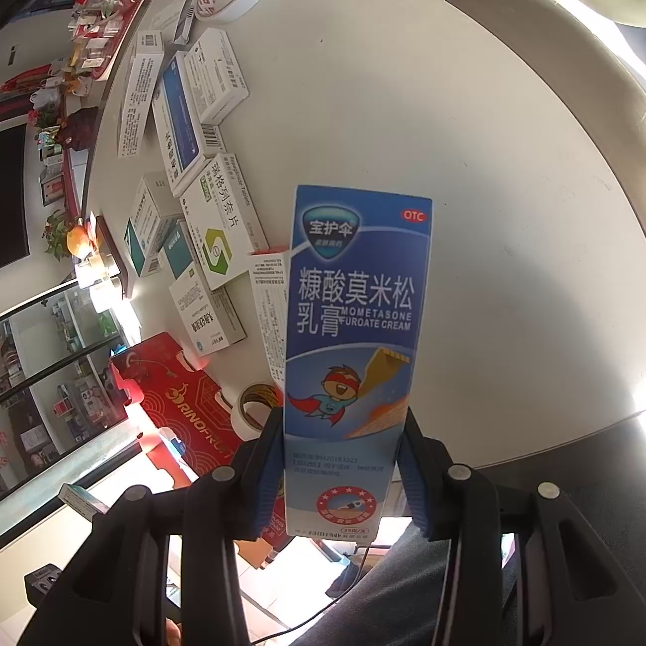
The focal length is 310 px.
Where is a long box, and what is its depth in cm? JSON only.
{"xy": [360, 259], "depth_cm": 8.8}
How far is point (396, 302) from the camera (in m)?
0.090
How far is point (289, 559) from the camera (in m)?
1.600
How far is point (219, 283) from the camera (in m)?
0.241
